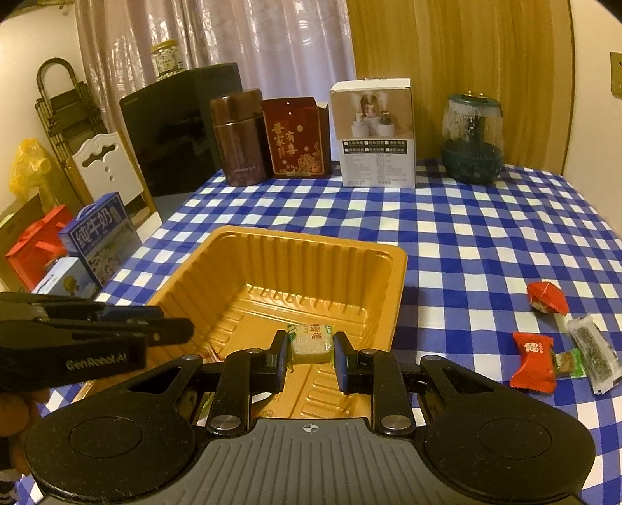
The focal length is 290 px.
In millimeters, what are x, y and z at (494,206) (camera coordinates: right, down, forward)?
(307, -104, 404)

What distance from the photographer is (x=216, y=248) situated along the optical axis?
0.31m

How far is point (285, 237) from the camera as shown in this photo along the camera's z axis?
11.70 inches

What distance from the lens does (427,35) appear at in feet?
1.28

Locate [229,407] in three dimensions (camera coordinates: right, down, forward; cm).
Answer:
(-1.9, 3.3, 6.2)

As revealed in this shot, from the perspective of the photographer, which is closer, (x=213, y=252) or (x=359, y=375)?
(x=359, y=375)

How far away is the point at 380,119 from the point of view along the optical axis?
1.354 feet

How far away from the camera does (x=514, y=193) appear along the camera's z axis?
0.43 m

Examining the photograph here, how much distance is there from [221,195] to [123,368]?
0.49 meters

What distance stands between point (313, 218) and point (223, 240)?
169mm

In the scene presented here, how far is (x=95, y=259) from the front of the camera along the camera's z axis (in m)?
0.69

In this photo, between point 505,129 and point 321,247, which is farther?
point 505,129

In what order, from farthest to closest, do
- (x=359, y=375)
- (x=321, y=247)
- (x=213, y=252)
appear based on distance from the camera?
(x=213, y=252) → (x=321, y=247) → (x=359, y=375)

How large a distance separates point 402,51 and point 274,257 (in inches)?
18.89

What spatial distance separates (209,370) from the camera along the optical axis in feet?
0.28

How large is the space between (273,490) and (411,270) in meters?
0.31

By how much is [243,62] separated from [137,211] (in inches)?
38.25

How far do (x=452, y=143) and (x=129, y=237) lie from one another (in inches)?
36.94

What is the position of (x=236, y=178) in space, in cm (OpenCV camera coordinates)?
(-15.1, -18.7, 56.9)

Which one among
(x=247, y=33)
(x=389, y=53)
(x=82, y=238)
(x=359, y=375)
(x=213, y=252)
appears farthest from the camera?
(x=247, y=33)

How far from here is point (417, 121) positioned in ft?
1.69

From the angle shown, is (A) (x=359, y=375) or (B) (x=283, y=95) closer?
(A) (x=359, y=375)

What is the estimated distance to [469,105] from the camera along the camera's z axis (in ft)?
1.25
